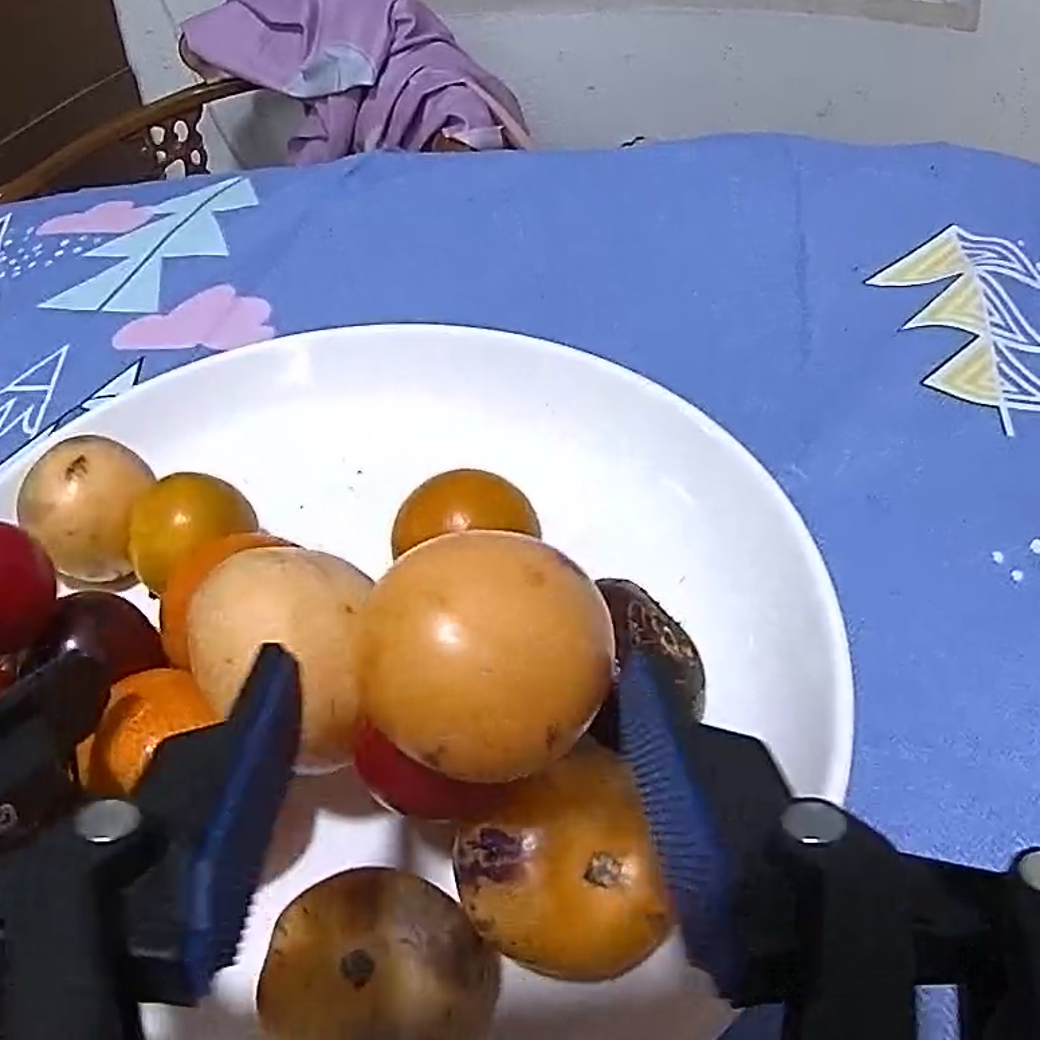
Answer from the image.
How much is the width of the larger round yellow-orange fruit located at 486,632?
Around 4 centimeters
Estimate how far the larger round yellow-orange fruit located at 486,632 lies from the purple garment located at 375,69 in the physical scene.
Around 93 centimeters
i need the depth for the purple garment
Around 90 centimeters
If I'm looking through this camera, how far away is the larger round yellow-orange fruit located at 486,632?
Around 11 centimeters
